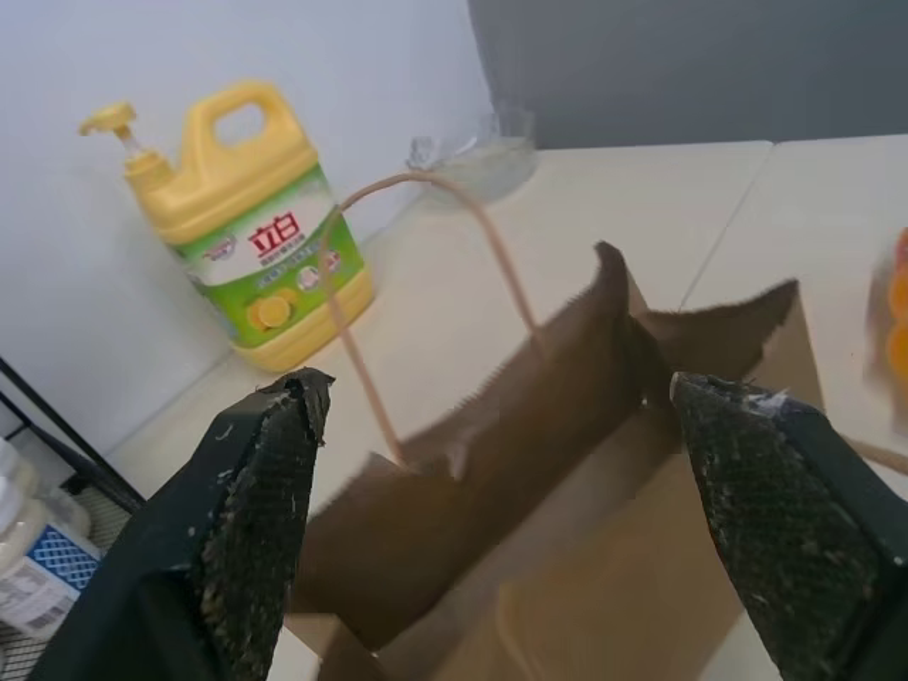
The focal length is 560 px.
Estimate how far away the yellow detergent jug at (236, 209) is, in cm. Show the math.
Real size ≈ 13.9 cm
Opposite edges: (176, 253), (315, 153)
Apparent size = √((315 - 176)² + (253 - 153)²) = 171 px
Distance = focal length · real size / apparent size = 560 · 13.9 / 171 = 45.5 cm
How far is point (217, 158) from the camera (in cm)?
42.6
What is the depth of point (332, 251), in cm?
50.1
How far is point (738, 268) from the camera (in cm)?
41.9
